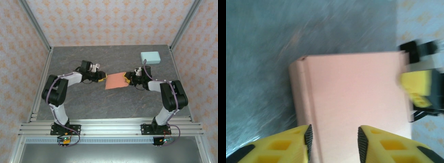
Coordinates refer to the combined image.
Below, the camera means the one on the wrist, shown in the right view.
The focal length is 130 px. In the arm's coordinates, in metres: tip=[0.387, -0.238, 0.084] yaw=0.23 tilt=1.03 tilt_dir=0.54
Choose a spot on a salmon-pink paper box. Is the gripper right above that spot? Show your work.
Salmon-pink paper box: pixel (355, 102)
Going straight down, the gripper lands at: (272, 109)
Gap right in the picture ≈ 0.056 m
Gap up in the picture ≈ 0.002 m
Picture right, in the arm's axes = (cos(yaw), sin(yaw)) = (cos(0.23), sin(0.23)) = (0.974, 0.228)
Picture up, in the arm's axes = (-sin(yaw), cos(yaw)) = (-0.228, 0.974)
Move = gap right × picture right + gap up × picture up = 0.056 × (0.974, 0.228) + 0.002 × (-0.228, 0.974) = (0.054, 0.015) m
Goal = tip + move = (0.387, -0.238) + (0.054, 0.015) = (0.441, -0.223) m
Length of the move = √(0.054² + 0.015²) = 0.056 m
Lined up (within 0.02 m)? 0.056 ≥ 0.02, so no
